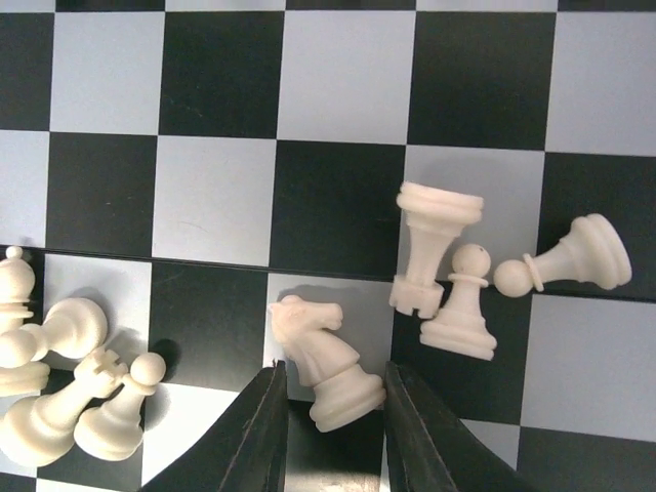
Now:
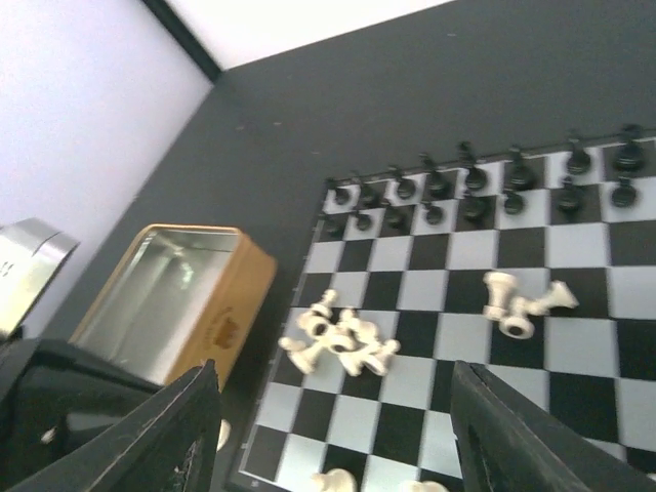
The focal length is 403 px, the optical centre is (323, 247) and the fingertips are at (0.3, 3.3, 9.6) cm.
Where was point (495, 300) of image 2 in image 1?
[415, 262]
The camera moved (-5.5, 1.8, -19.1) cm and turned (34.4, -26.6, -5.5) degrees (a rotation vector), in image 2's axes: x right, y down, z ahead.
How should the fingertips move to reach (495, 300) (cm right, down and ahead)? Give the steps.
Match in image 1: (415, 262)
Lens distortion: small
Corrected for the turn = (415, 262) rotated by (-34.4, 26.6, 5.5) degrees = (716, 637)
Parallax in y = 637 − 300 = 337 px
Pixels from centre = 637 − 247 = 390 px
Depth = (focal length × move down − pixels from centre × move ahead) / parallax = (403 × 1.8 − 390 × (-19.1)) / 337 = (725.4 − (-7449)) / 337 = 8174.4 / 337 = 24.3 cm
Right of the camera = (x − centre x) × depth / focal length = (495 − 323) × 24.3 / 403 = 10.4 cm
Down from the camera = (y − centre y) × depth / focal length = (300 − 247) × 24.3 / 403 = 3.2 cm
From the fingertips = (right, down, depth) − fingertips = (10.4, 3.2, 24.3) − (0.3, 3.3, 9.6) = (10.1, -0.1, 14.7) cm
Between the fingers? no
